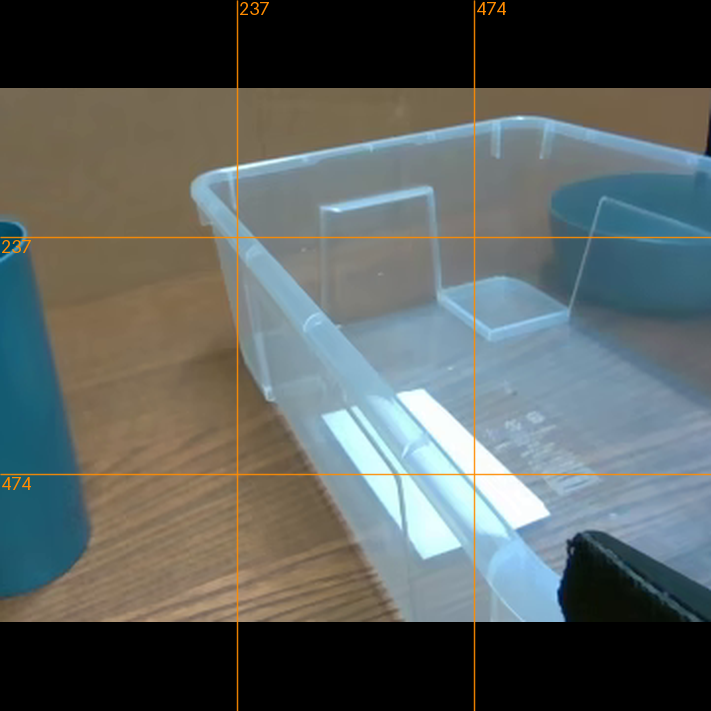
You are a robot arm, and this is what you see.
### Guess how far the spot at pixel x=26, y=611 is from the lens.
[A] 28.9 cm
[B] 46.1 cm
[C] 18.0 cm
[A] 28.9 cm

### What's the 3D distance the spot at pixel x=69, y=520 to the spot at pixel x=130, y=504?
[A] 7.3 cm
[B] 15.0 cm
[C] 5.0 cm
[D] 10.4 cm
[C] 5.0 cm

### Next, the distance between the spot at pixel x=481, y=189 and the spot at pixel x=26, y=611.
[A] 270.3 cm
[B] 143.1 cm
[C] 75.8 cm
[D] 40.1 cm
[D] 40.1 cm

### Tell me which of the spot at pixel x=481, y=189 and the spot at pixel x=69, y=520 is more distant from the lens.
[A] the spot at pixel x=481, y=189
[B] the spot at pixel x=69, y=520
[A] the spot at pixel x=481, y=189

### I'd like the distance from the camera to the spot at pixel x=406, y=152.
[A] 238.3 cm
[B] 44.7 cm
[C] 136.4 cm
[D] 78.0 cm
[B] 44.7 cm

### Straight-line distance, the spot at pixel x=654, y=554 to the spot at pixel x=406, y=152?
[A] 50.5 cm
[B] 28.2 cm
[B] 28.2 cm

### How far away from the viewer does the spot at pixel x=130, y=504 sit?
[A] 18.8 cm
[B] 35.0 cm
[B] 35.0 cm

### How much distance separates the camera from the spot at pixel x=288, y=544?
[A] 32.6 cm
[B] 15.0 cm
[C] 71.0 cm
[A] 32.6 cm

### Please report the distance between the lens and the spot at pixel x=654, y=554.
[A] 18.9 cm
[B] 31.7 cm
[B] 31.7 cm

